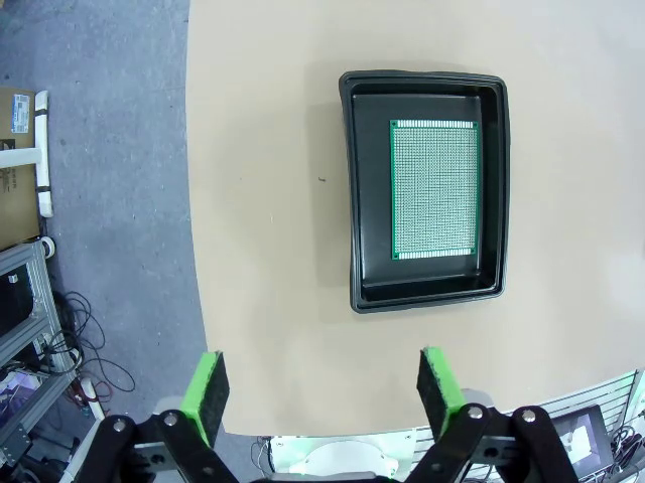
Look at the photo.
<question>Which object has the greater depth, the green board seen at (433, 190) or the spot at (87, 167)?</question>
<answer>spot at (87, 167)</answer>
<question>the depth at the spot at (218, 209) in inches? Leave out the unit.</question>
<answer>11.7</answer>
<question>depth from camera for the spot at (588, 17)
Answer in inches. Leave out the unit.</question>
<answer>10.1</answer>
